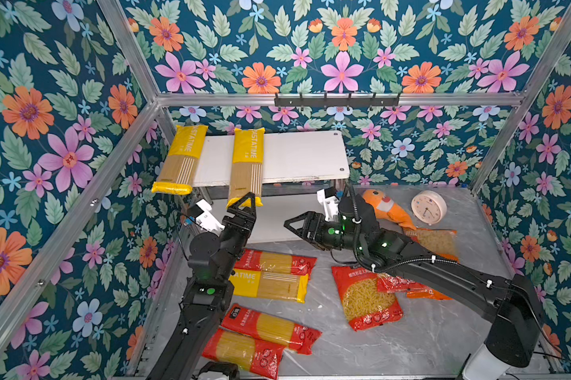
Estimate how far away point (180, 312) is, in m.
0.54
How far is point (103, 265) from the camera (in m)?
0.77
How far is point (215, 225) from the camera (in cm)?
65.5
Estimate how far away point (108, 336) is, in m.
0.79
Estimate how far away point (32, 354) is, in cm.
57.9
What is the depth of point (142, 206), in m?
0.93
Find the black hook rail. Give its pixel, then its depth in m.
(301, 102), 0.935 m
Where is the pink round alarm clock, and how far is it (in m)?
(428, 207), 1.065 m
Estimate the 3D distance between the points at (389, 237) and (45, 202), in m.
0.72
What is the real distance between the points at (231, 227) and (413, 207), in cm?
72.5
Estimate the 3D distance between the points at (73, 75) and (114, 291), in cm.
55.3
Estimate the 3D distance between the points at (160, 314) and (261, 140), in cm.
63.0
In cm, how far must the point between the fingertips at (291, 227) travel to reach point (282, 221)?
3.7
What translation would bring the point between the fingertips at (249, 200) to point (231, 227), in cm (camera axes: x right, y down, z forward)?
-2.2, 6.3, -7.8
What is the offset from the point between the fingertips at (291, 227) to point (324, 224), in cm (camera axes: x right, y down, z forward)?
8.1, -0.8, -6.4
